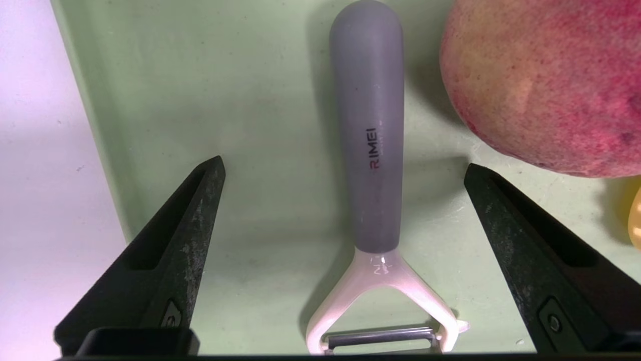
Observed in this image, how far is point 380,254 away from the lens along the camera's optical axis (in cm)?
12.5

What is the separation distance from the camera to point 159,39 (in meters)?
0.116

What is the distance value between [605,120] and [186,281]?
0.104 m

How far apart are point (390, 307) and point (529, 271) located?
0.074 meters

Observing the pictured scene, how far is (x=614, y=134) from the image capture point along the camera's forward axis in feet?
0.227

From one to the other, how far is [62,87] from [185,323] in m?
0.103

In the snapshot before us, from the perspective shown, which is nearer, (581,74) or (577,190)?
(581,74)

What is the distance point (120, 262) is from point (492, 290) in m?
0.146

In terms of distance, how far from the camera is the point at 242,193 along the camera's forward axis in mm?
132

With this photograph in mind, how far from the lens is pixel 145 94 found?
0.397 ft

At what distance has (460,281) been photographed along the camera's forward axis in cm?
14.4

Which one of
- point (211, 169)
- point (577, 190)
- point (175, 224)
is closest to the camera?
point (175, 224)

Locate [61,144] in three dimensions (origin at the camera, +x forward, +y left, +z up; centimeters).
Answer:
(12.7, 10.3, 1.5)

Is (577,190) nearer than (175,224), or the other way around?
(175,224)

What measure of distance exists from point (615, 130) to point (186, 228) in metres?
0.103

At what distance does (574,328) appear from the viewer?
0.070 meters

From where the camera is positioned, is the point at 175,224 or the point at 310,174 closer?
the point at 175,224

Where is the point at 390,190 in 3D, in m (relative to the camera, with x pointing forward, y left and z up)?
(0.114, -0.025, -0.003)

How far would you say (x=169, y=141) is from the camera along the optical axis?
4.95 inches

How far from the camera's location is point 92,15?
114mm

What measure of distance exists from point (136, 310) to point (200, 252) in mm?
32

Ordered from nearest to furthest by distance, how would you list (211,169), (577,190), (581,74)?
(581,74), (211,169), (577,190)

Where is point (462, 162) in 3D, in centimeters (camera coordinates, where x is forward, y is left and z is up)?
(13.0, -5.7, 0.8)
